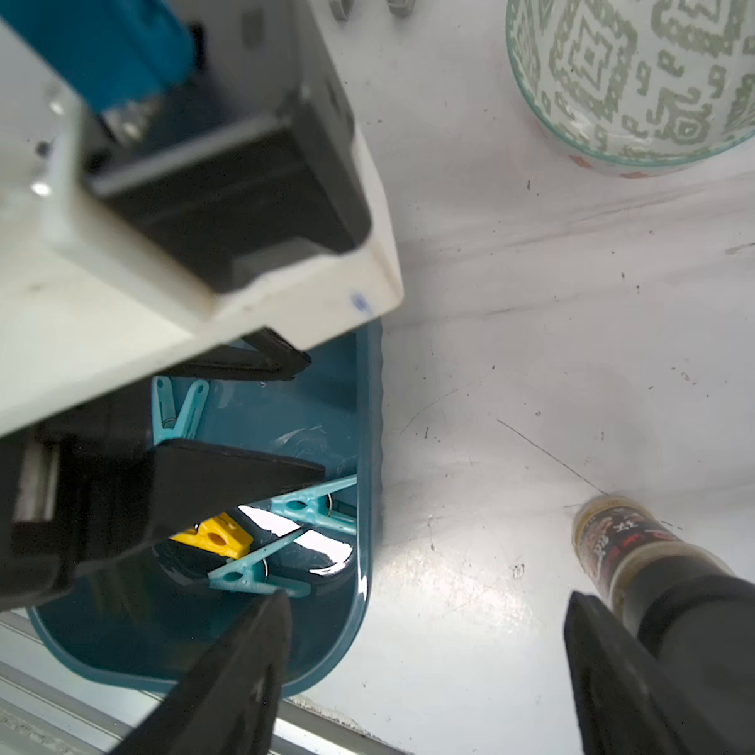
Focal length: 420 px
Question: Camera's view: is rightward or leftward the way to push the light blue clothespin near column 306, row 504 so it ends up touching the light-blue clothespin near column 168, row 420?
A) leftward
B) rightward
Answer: A

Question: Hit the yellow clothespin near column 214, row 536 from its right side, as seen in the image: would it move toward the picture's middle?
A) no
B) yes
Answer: A

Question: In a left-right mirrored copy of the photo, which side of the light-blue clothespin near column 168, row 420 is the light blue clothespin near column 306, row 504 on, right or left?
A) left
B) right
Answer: A

